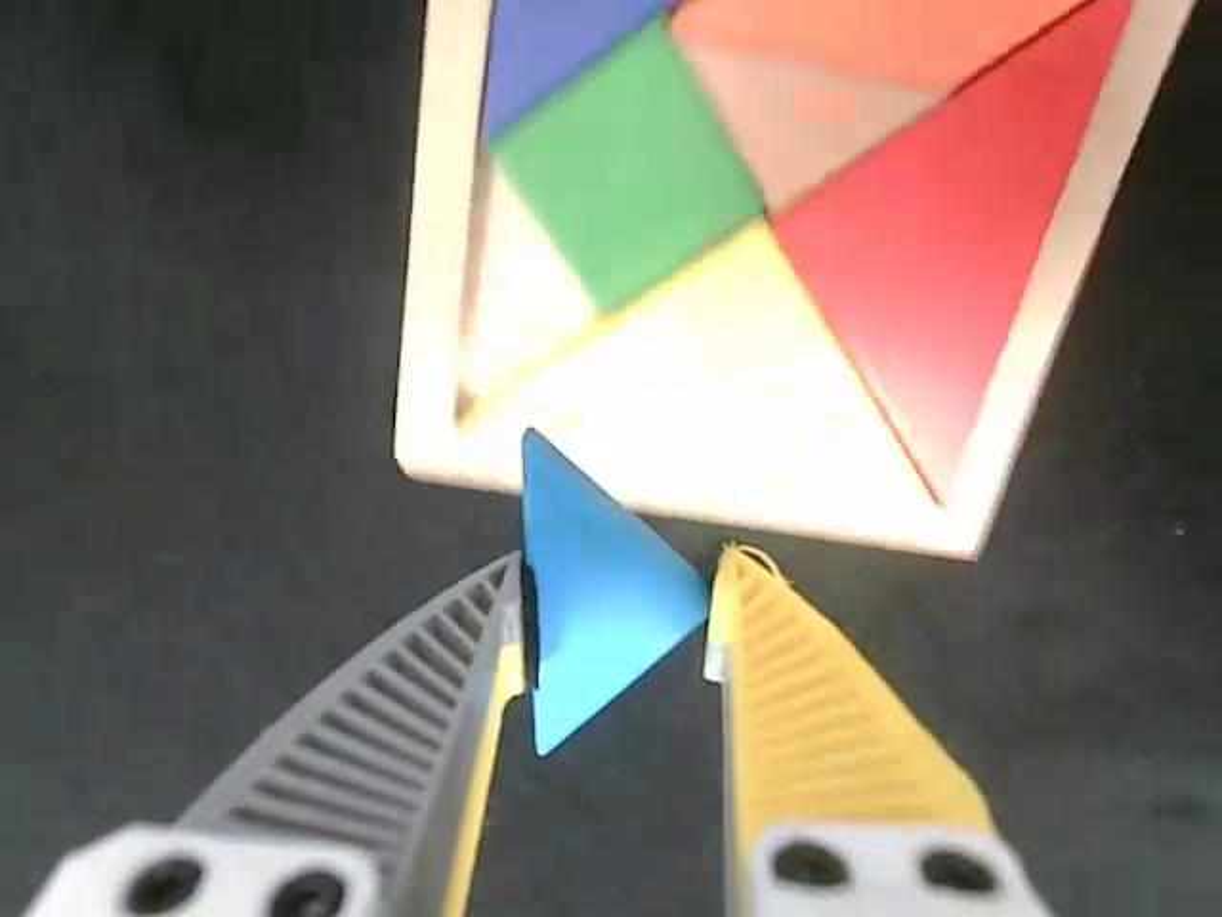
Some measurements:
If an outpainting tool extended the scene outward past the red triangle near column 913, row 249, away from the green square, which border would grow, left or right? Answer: Right
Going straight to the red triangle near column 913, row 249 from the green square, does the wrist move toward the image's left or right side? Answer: Right
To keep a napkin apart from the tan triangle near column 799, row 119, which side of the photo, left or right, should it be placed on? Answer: Left
